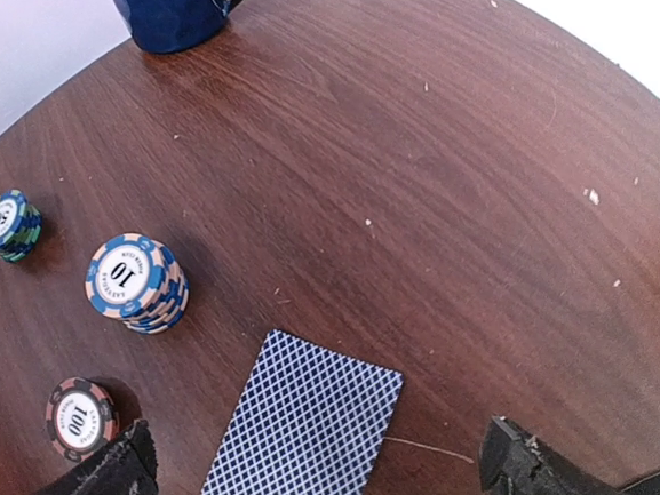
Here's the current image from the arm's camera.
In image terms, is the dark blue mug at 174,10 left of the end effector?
yes

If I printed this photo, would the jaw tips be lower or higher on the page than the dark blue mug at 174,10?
The jaw tips are lower in the photo.

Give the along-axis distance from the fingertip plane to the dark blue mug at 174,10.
I'd say 215 millimetres.

